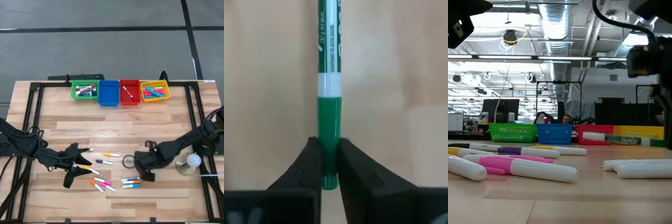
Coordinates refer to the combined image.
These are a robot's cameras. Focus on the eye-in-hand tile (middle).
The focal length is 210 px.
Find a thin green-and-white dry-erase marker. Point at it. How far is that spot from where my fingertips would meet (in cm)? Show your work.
Where the fingertips would meet: at (329, 144), depth ≈ 10.9 cm
Thin green-and-white dry-erase marker: at (328, 68), depth ≈ 9.2 cm
Ahead = object depth − fingertip depth = 9.2 − 10.9 = -1.7 cm
Right of the fingertips ≈ -0.2 cm
Down from the fingertips ≈ -3.6 cm
Straight-line distance = √(ahead² + right² + down²) = √((-1.7)² + (-0.2)² + (-3.6)²) = 4.0 cm
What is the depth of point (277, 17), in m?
0.118
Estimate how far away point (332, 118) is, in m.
0.095
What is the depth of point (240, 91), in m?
0.120
